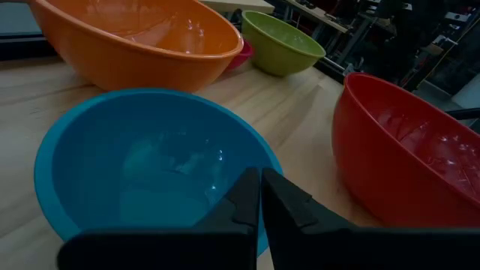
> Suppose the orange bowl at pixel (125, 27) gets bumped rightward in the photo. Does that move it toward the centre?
yes
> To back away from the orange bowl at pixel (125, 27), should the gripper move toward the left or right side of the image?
right
